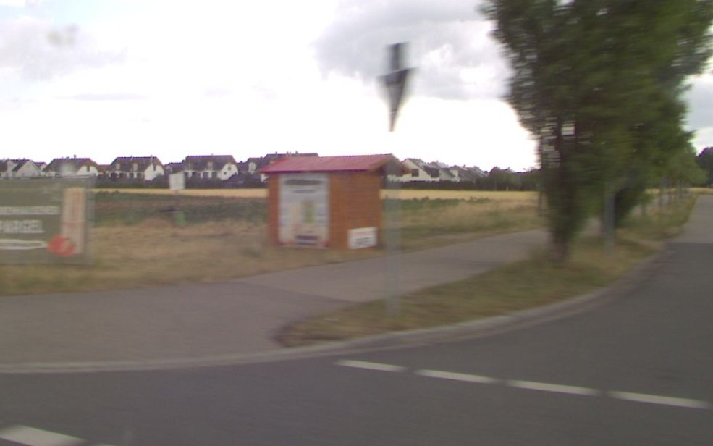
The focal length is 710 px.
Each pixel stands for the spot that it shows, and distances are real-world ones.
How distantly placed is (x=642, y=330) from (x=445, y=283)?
3392 millimetres

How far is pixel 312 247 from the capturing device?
59.1 feet

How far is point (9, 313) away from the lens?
8158mm

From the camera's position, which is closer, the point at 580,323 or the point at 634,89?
the point at 580,323

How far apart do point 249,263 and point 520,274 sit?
18.1 ft

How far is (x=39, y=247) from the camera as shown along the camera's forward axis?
1421 cm

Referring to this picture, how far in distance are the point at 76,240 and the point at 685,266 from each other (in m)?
13.3

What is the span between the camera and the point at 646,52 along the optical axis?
13.1 metres

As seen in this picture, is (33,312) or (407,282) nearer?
(33,312)

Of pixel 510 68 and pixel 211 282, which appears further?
pixel 510 68

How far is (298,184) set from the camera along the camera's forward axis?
18.3 m

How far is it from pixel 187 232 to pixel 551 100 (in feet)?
58.8

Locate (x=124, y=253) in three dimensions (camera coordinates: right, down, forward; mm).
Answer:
(-6405, 841, 18946)

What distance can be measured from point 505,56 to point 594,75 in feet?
5.31

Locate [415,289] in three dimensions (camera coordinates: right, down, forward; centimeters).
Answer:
(83, 95, 1096)

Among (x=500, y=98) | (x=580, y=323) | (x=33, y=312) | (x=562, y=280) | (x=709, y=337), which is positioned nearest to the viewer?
(x=33, y=312)

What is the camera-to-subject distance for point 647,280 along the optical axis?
14372 mm

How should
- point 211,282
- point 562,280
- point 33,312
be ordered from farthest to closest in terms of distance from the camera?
point 562,280
point 211,282
point 33,312

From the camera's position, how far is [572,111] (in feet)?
41.6

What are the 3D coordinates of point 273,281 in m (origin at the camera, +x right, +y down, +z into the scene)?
(-1.39, 0.92, 11.69)

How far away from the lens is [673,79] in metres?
19.3

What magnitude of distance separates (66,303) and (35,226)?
613cm

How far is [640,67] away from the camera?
42.9ft
